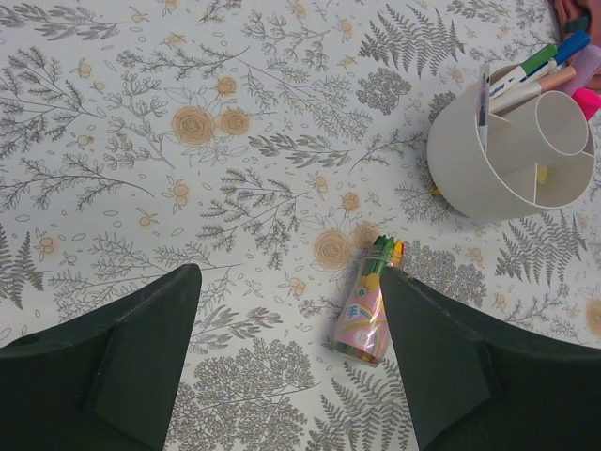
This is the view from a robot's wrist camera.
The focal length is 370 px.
<question>Can you tell how far the surface at (400, 117) is from the camera, in inches?</question>
<answer>roughly 16.7 inches</answer>
<question>What distance is the surface at (498, 179) from the camera at, in inches?</question>
<answer>roughly 12.8 inches</answer>
<question>For this image, is the surface at (501, 134) less than 33 inches away from the camera?</question>
<answer>yep</answer>
<question>Which one is more distant from the lens: the surface at (243, 114) or the surface at (69, 245)?</question>
<answer>the surface at (243, 114)</answer>
<question>depth from camera for the surface at (334, 212)
Answer in inches.</question>
<answer>roughly 15.0 inches</answer>
<question>i need the depth for the surface at (579, 275)
Answer in inches.</question>
<answer>roughly 18.2 inches</answer>
<question>Work out how far the surface at (334, 212) is from the surface at (498, 179). Answer in inches.</question>
<answer>roughly 6.0 inches</answer>
